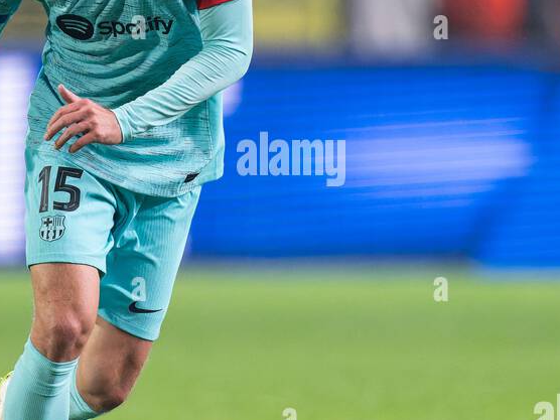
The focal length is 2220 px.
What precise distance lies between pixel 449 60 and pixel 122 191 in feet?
29.1

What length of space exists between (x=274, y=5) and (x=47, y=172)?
35.0 ft

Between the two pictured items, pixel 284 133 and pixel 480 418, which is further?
pixel 284 133

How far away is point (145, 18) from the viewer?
5.89m

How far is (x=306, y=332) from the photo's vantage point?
40.1 ft

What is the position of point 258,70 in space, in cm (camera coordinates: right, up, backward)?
(-14, 92, -1462)

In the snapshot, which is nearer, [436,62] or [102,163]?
[102,163]

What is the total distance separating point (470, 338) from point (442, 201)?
2.68m

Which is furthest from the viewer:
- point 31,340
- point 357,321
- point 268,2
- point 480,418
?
point 268,2

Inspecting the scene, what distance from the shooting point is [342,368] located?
10.8 meters

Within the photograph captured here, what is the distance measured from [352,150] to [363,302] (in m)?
1.27

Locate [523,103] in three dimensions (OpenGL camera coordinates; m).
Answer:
(1.59, 0.70, -14.51)

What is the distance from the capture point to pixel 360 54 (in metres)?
14.7

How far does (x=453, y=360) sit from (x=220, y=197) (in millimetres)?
3732

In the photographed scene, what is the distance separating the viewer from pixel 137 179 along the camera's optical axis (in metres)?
5.91

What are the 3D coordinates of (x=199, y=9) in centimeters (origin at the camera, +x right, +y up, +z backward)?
(-21, 53, -586)

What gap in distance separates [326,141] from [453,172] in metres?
0.85

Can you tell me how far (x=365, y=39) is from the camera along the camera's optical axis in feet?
54.3

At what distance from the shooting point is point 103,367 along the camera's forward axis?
6.24 metres

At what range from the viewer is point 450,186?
14.5 m

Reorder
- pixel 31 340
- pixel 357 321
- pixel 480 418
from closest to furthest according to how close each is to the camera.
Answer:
pixel 31 340 < pixel 480 418 < pixel 357 321

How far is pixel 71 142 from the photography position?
17.9 feet
